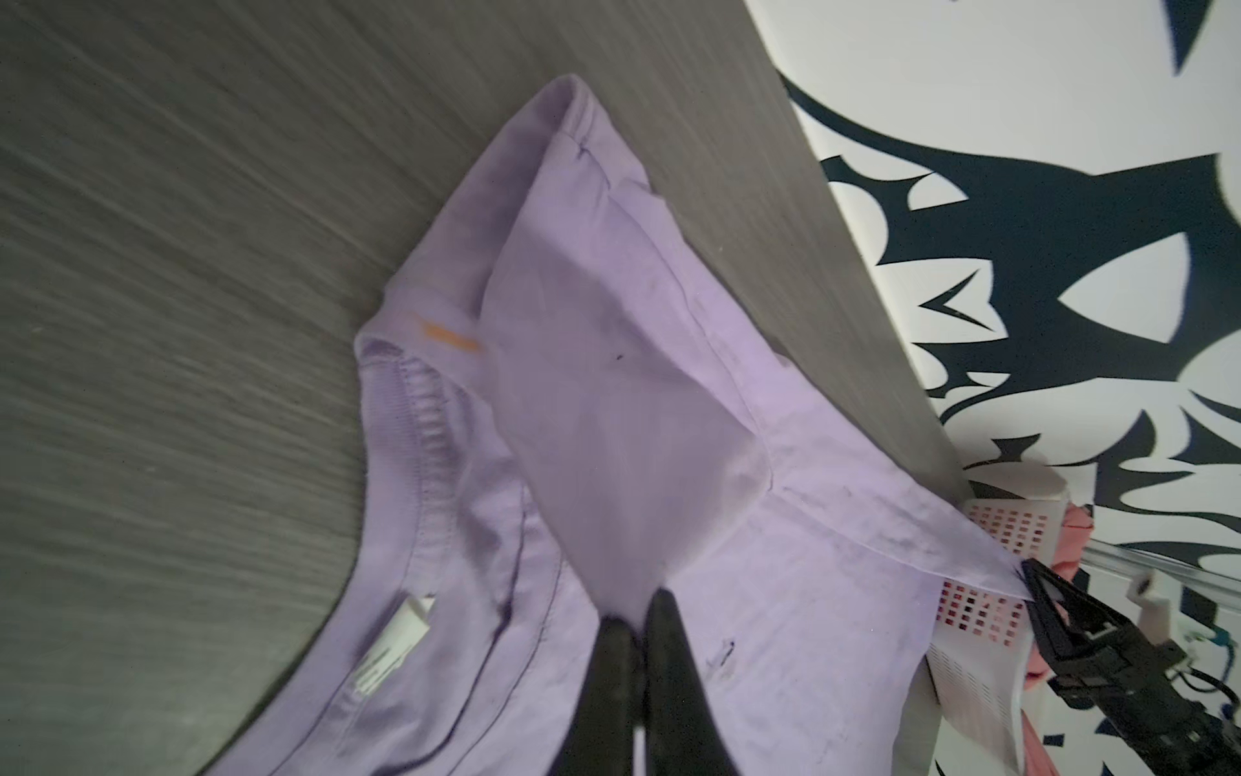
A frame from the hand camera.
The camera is 16 centimetres above the work surface.
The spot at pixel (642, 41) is 0 centimetres above the work surface.
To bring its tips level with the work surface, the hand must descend 10 centimetres.
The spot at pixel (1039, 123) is 10 centimetres above the work surface.
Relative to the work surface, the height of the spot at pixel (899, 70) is 4 centimetres.
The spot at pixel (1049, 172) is 10 centimetres above the work surface.
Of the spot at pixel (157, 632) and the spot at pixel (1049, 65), the spot at pixel (1049, 65) is higher.
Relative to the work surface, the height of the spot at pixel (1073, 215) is 11 centimetres.
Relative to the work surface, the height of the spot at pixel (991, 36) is 9 centimetres.
